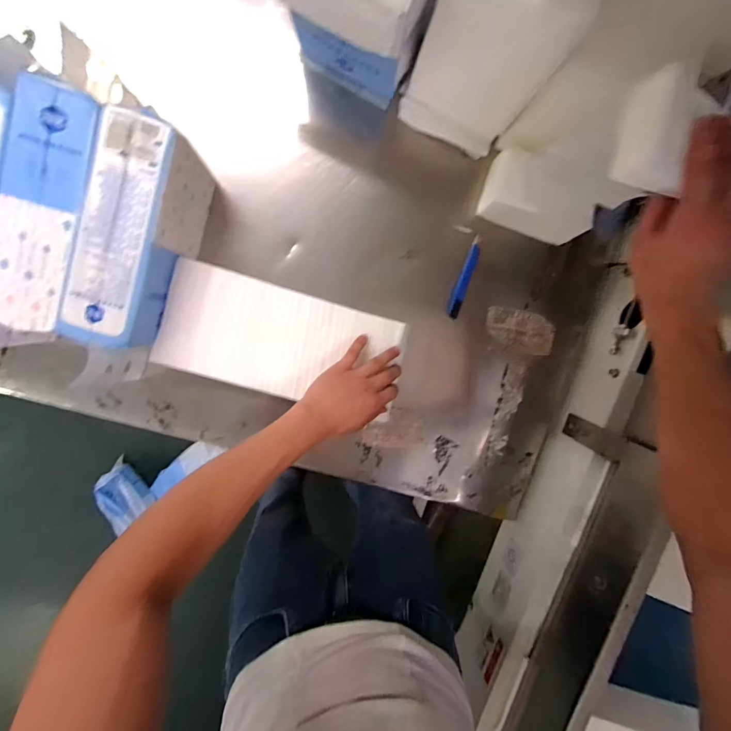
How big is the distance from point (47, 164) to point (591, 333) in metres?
0.830

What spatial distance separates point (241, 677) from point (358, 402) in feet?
1.201

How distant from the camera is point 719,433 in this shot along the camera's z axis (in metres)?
0.338

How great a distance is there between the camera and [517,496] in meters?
0.713

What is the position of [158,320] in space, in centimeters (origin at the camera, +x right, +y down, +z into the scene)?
(-29.0, -6.3, 53.7)

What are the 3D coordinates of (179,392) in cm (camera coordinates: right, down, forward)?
(-30.8, 4.4, 63.6)

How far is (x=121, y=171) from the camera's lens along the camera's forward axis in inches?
17.68

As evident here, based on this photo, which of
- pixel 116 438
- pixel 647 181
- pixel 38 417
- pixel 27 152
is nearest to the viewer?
pixel 647 181

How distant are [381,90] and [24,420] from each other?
1676 millimetres

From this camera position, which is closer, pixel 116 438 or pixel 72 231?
pixel 72 231

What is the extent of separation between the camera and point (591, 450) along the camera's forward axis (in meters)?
0.626

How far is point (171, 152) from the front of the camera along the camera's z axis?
45.8cm

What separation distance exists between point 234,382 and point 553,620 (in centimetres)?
63.4

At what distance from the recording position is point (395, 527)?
0.763m

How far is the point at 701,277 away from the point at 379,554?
25.91 inches

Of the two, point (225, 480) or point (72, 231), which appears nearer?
point (225, 480)

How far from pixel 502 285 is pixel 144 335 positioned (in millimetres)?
755

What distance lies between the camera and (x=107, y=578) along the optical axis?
302mm

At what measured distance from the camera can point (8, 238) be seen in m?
0.449

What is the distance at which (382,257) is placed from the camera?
2.125 feet

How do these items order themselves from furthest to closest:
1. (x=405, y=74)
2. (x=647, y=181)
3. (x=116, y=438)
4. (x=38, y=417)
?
(x=116, y=438), (x=38, y=417), (x=405, y=74), (x=647, y=181)

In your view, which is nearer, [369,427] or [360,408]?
[360,408]

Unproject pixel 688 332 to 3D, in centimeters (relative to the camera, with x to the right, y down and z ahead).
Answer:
(30.2, -3.1, 35.9)
